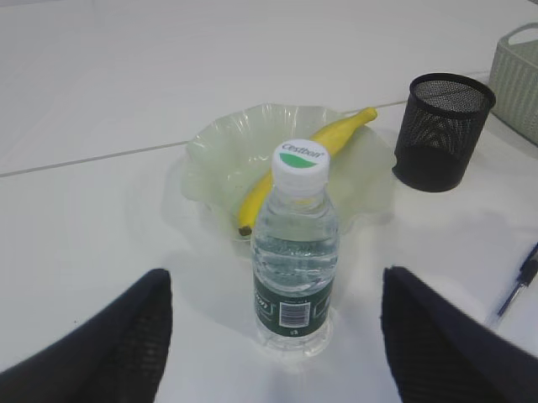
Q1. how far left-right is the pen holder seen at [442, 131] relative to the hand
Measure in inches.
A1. Right by 6.6 inches

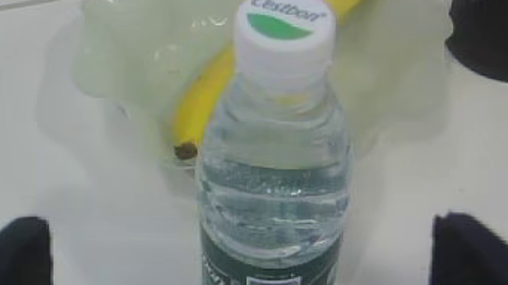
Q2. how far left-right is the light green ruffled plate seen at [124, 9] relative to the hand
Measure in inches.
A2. Left by 2.7 inches

